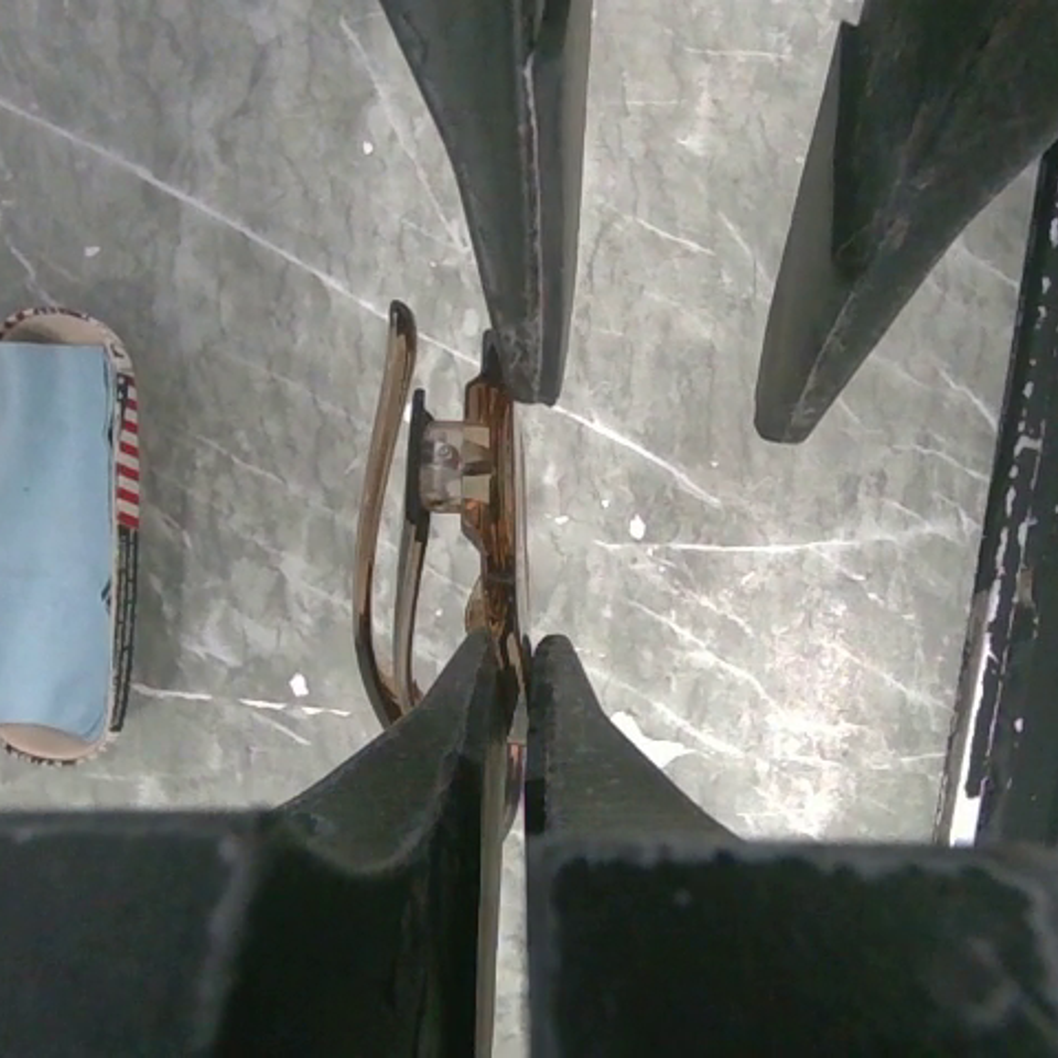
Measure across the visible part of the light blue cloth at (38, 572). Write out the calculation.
Actual size ≈ 13.8 cm
Opposite edges: (31, 723), (50, 347)
Size in pixels = √((50 - 31)² + (723 - 347)²) = 376 px
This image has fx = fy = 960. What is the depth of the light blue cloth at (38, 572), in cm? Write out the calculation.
Depth = focal length × actual size / size in pixels = 960 × 13.8 / 376 = 35.2 cm
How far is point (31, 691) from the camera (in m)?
0.347
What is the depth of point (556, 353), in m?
0.107
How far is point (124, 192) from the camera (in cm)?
34.7
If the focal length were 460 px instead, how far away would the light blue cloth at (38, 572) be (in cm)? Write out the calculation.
Depth = focal length × actual size / size in pixels = 460 × 13.8 / 376 = 16.9 cm
